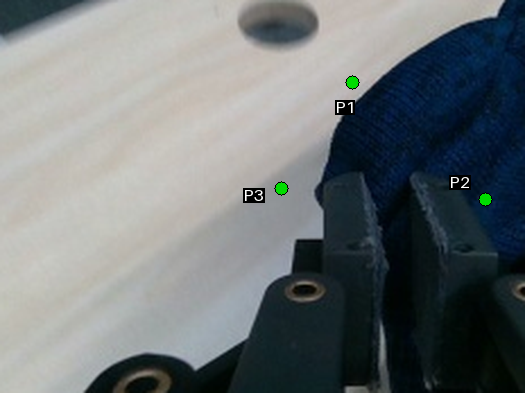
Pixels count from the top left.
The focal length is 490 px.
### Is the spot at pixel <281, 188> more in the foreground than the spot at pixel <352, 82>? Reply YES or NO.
YES.

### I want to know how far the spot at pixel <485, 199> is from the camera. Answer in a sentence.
The estimated depth of the spot at pixel <485, 199> from the camera is 9.9 cm.

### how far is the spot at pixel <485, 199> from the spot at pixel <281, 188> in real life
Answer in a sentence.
The estimated distance from the spot at pixel <485, 199> to the spot at pixel <281, 188> is 14.6 cm.

